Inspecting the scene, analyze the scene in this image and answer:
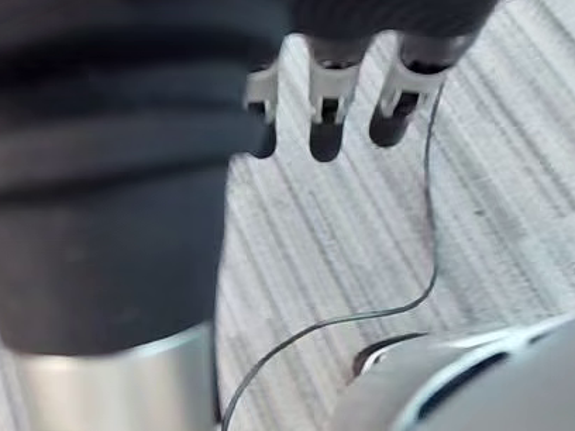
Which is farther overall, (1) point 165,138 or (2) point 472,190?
(2) point 472,190

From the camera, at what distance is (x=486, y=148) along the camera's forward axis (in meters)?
0.57

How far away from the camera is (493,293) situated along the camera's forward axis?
0.53 m

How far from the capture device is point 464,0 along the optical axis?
0.244 ft

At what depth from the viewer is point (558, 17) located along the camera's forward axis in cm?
58.6

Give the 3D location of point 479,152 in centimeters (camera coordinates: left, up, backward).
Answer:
(-24.8, 8.0, -57.6)

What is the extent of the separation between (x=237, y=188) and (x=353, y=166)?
18.5 centimetres

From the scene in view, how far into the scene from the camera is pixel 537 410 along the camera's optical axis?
0.552ft

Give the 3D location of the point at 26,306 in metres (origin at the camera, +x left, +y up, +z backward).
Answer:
(0.031, -0.011, -0.047)

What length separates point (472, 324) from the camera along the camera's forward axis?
530 mm

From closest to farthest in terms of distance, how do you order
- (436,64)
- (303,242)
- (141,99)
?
1. (141,99)
2. (436,64)
3. (303,242)

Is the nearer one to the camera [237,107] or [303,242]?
[237,107]

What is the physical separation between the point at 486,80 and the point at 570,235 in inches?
8.91

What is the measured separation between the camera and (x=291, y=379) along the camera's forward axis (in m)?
0.58

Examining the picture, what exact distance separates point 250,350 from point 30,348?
1.951ft

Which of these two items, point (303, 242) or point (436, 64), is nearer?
point (436, 64)

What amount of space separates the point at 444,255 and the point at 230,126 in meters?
0.56

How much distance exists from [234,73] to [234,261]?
617mm

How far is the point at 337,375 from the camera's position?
56.5cm

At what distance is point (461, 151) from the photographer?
1.914 ft

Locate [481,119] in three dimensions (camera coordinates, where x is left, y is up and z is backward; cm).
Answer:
(-25.3, 12.5, -58.6)

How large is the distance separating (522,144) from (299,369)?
0.41 meters

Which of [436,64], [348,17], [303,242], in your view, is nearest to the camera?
[348,17]
